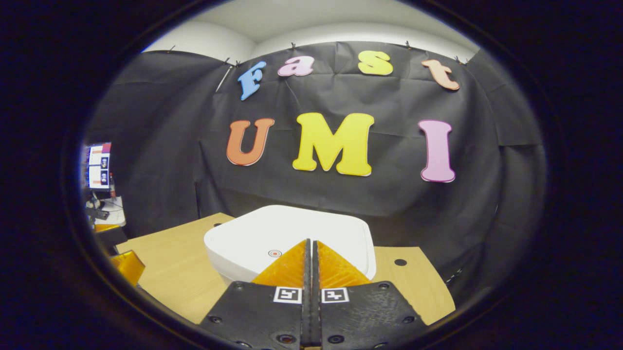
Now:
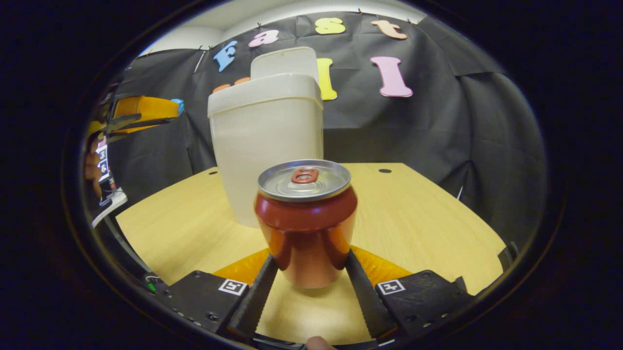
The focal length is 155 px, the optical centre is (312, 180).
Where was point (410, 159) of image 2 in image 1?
[426, 244]
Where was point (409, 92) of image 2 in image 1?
[451, 176]
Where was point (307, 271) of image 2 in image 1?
out of view
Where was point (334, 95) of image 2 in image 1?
[368, 171]
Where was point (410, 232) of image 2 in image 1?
out of view
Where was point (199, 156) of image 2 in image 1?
[207, 195]
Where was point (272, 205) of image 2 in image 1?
moved
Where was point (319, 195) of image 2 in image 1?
out of view
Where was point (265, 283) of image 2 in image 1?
on the gripper
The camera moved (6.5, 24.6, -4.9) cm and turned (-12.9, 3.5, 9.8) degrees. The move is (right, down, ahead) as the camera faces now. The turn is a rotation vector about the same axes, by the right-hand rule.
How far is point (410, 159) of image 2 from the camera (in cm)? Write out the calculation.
Same point in image 1: (426, 244)
Lens distortion: too large to triangulate
Depth by eye ~ 64.7 cm
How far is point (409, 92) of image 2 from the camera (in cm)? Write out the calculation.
Same point in image 1: (451, 176)
Lens distortion: too large to triangulate
Depth by eye ~ 49.4 cm
